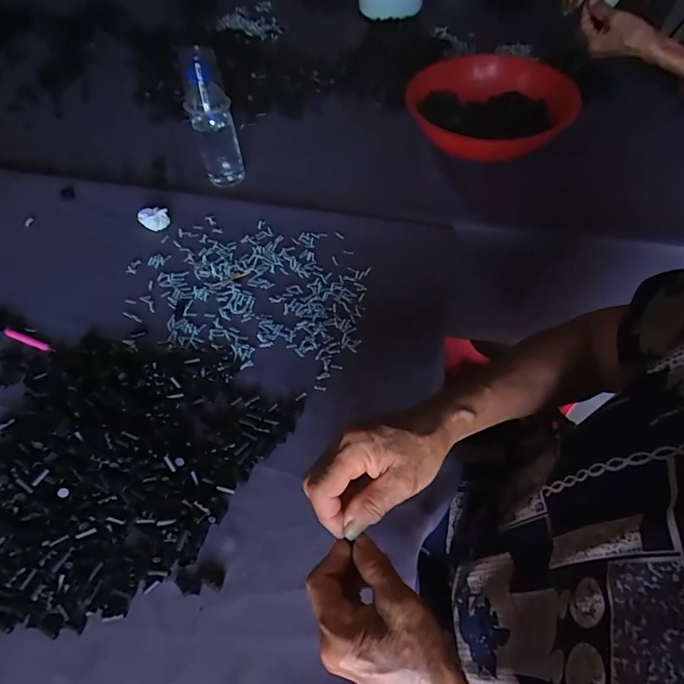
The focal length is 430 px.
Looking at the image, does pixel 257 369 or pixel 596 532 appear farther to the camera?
pixel 257 369

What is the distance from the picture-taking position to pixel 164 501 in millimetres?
407

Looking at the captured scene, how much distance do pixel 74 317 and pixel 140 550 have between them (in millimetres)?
312

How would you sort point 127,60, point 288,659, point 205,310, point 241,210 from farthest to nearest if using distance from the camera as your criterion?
1. point 127,60
2. point 241,210
3. point 205,310
4. point 288,659

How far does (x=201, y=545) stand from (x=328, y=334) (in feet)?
0.834

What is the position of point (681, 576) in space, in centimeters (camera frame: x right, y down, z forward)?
(16.1, 11.1, 20.6)

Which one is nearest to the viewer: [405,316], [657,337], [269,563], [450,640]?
[657,337]

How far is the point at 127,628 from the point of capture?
14.18 inches

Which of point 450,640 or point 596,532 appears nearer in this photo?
point 596,532

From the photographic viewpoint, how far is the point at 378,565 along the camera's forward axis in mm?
281

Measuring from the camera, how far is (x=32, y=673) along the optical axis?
1.139 ft

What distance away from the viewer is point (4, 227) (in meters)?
0.641

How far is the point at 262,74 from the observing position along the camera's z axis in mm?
828

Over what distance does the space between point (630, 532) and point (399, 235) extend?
469 mm

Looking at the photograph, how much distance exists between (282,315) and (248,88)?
548 millimetres

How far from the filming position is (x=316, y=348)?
50.6 cm

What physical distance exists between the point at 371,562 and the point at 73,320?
0.473 m

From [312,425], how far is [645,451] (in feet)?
0.947

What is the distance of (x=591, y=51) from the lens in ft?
2.170

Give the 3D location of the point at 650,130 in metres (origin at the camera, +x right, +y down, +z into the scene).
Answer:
(0.499, -0.342, 0.701)

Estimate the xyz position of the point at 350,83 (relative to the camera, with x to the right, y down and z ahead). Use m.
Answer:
(0.016, -0.494, 0.829)

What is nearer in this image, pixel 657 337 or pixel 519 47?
pixel 657 337

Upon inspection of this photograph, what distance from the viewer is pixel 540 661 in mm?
286
